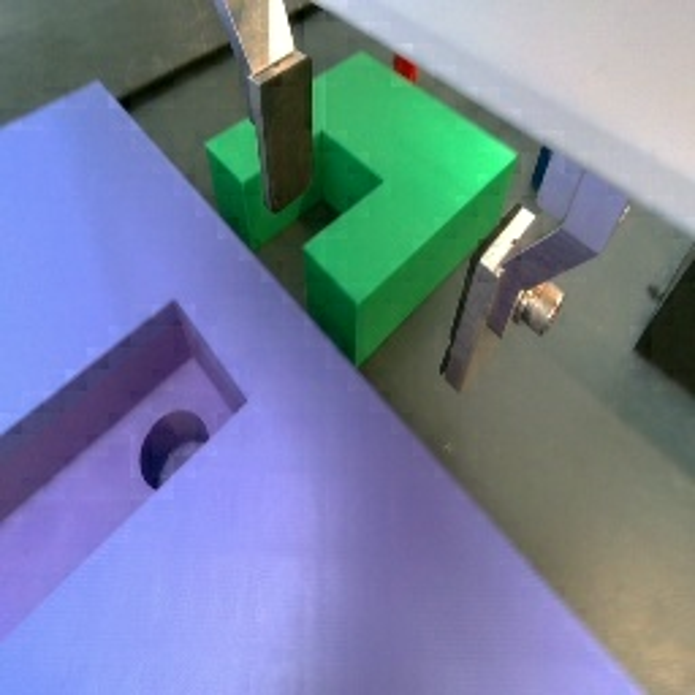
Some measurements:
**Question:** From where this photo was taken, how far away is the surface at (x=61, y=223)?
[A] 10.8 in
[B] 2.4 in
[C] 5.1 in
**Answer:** C

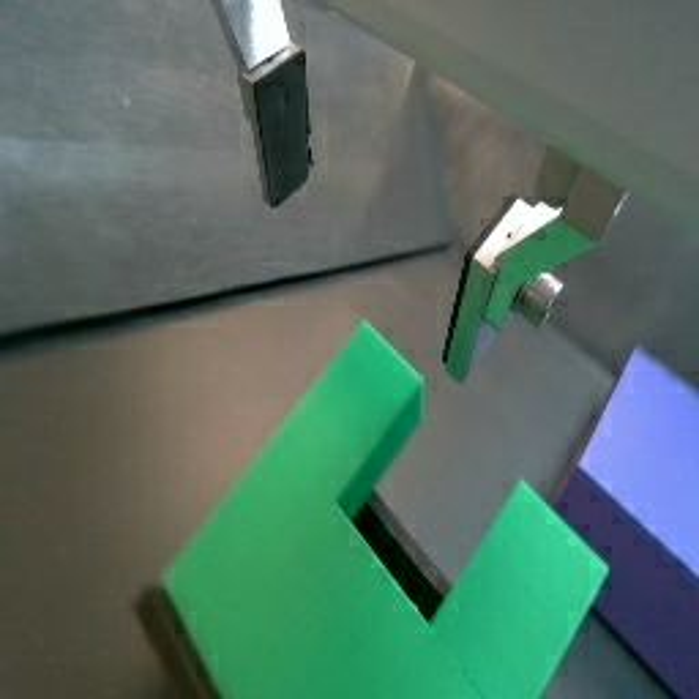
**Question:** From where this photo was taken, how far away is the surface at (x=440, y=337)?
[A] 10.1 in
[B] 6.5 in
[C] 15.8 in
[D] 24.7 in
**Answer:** C

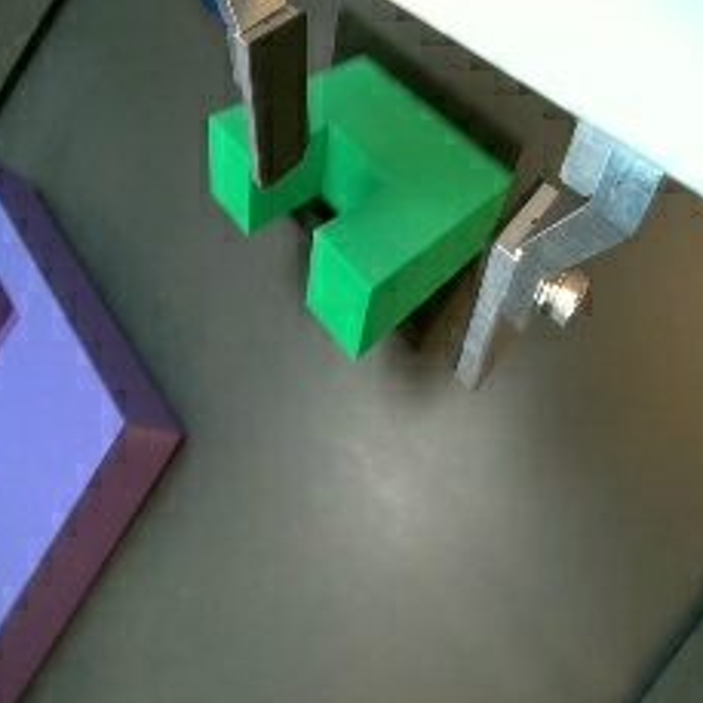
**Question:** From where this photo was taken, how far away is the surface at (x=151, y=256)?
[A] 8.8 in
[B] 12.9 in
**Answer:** B

